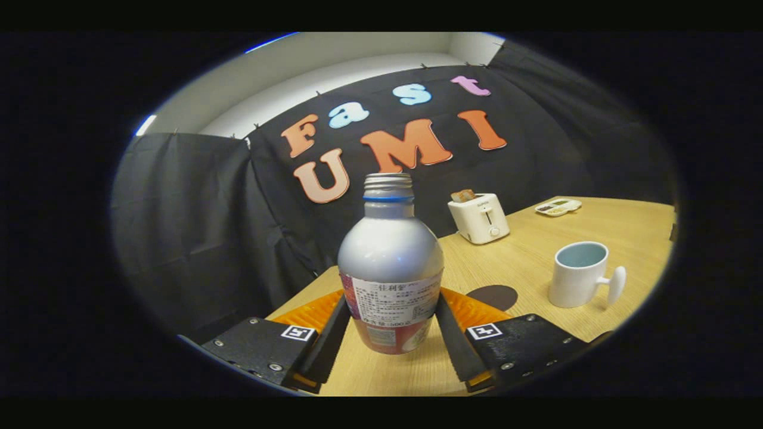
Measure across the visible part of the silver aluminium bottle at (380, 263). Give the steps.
True size ≈ 6.0 cm
Edge pixels: (338, 263), (443, 263)
Size in the image = 443 - 338 = 105 px
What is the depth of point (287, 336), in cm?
6.5
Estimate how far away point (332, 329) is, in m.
0.089
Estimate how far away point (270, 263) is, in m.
0.834
